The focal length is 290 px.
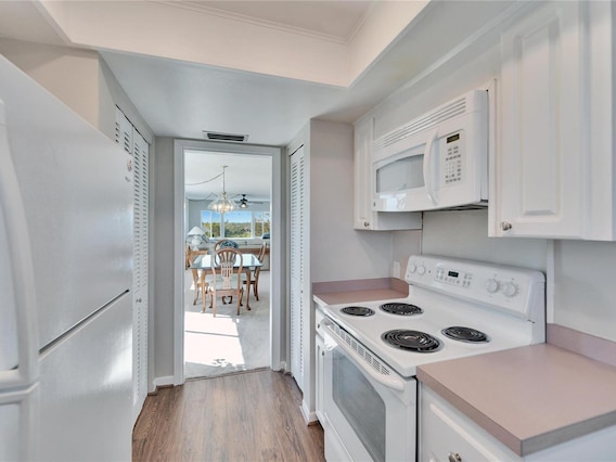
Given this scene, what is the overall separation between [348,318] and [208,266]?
343 cm

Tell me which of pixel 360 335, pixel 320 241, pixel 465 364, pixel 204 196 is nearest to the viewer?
pixel 465 364

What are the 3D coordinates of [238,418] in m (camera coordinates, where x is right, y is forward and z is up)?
(-0.51, 2.13, -1.37)

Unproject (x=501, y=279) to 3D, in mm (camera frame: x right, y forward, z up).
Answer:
(849, 1255, -212)

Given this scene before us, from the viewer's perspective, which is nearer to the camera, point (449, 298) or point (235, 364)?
point (449, 298)

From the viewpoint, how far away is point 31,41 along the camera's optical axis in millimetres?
1220

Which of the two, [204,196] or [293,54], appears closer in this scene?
[293,54]

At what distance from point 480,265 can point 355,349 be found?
2.39ft

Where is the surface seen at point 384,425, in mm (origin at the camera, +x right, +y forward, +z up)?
(305, 1149, -776)

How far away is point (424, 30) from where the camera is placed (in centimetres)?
116

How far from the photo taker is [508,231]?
1.05m

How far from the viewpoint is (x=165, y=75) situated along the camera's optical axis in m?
1.50

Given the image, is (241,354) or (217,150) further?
(241,354)

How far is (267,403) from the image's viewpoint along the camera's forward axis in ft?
7.54

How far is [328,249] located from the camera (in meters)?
2.11

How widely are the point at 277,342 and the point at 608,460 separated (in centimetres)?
235

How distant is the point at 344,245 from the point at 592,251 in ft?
4.44

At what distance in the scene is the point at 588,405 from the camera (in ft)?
2.55

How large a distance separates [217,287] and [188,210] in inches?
225

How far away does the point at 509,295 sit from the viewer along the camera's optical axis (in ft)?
3.96

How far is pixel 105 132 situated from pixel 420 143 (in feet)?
4.83

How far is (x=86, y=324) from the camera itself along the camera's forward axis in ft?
2.59

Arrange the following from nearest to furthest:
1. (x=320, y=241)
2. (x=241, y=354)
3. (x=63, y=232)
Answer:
(x=63, y=232) < (x=320, y=241) < (x=241, y=354)
